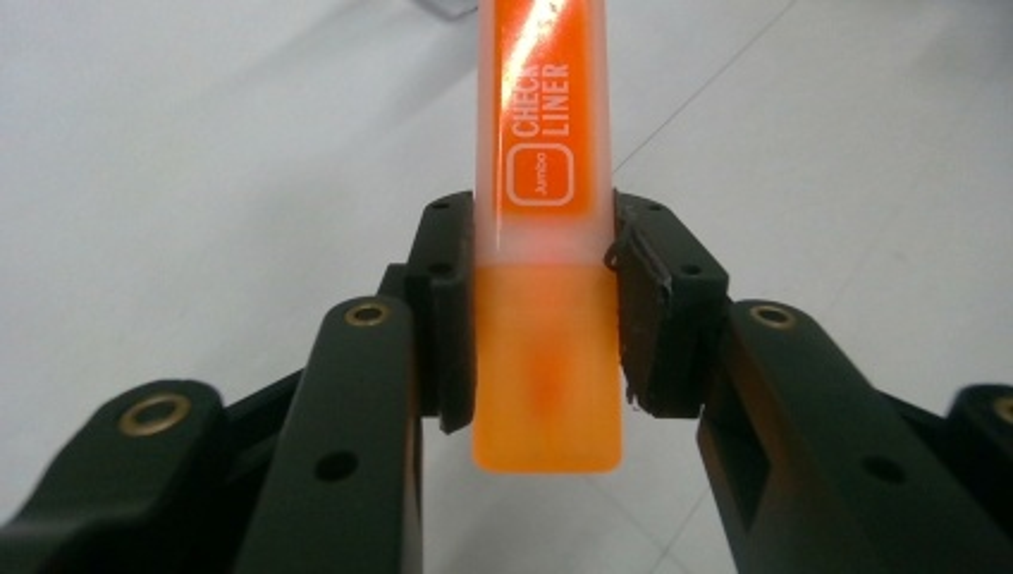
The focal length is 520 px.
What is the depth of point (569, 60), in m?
0.090
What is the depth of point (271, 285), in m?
0.172
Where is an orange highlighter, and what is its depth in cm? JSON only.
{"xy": [545, 319], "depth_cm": 8.4}
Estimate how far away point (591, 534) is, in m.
0.147
